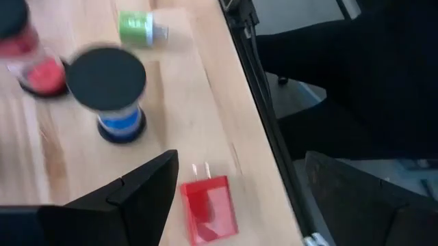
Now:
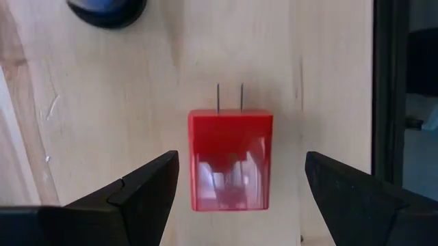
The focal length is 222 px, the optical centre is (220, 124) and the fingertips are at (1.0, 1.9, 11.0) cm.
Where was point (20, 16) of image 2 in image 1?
[65, 145]
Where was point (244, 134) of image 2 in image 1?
[214, 188]
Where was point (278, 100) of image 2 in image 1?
[227, 170]
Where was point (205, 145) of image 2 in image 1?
[194, 200]
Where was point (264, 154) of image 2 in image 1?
[227, 198]
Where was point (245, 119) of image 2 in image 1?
[212, 180]
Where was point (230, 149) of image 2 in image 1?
[208, 200]
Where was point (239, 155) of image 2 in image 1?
[214, 202]
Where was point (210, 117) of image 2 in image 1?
[195, 183]
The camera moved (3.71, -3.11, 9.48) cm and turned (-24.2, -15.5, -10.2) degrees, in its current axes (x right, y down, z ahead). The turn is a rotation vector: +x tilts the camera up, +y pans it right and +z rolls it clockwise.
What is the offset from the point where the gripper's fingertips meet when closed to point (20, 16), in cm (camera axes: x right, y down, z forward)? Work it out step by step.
Same point in image 1: (65, 145)
Lens distortion: small
With the camera's turn undone = (65, 145) rotated by (24.2, 15.5, 10.2) degrees = (142, 30)
Parallax in x = 142 - 20 = 122 px
Pixels from centre = 142 - 220 = -78 px
Depth = (focal length * move right - pixels from centre * move ahead) / parallax = (222 * 3.71 - (-78) * 9.48) / 122 = (823.62 - (-739.44)) / 122 = 1563.06 / 122 = 12.8 cm
Right of the camera: about -11.7 cm
Down from the camera: about -6.3 cm
From the fingertips = (right, down, depth) - fingertips = (-11.7, -6.3, 12.8) - (1.0, 1.9, 11.0) = (-12.7, -8.2, 1.8) cm
Between the fingers? no
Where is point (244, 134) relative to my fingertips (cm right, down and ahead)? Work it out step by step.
Same point in image 1: (214, 188)
Lens distortion: small
With the camera's turn undone = (214, 188) rotated by (24.2, 15.5, 10.2) degrees = (272, 96)
Parallax in y = 96 - 134 = -38 px
Pixels from centre = 96 - 124 = -28 px
Depth = (focal length * move down - pixels from centre * move ahead) / parallax = (222 * (-3.11) - (-28) * 9.48) / (-38) = (-690.42 - (-265.44)) / (-38) = -424.98 / (-38) = 11.2 cm
Right of the camera = (x - centre x) * depth / focal length = (244 - 220) * 11.2 / 222 = 1.2 cm
Down from the camera = (y - centre y) * depth / focal length = (134 - 124) * 11.2 / 222 = 0.5 cm
From the fingertips = (right, down, depth) - fingertips = (1.2, 0.5, 11.2) - (1.0, 1.9, 11.0) = (0.2, -1.4, 0.2) cm
Between the fingers? maybe
